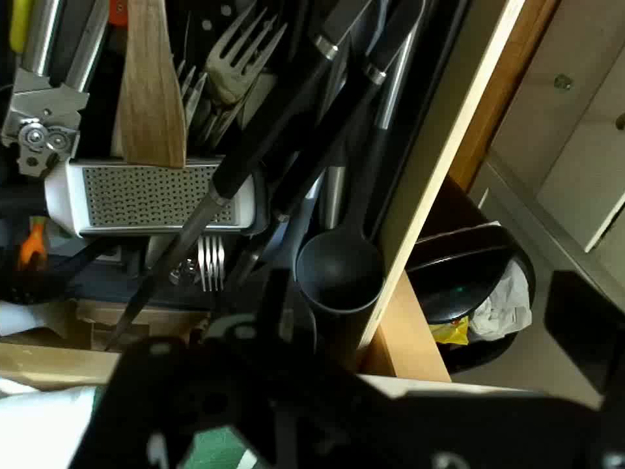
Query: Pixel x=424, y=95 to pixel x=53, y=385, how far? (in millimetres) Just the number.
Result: 322
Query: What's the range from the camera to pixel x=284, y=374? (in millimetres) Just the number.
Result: 92
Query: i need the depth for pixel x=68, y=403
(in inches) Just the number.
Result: 12.1
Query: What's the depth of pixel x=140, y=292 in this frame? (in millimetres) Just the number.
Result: 432
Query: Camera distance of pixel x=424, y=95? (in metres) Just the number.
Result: 0.344
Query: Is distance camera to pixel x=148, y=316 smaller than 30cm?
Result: nope
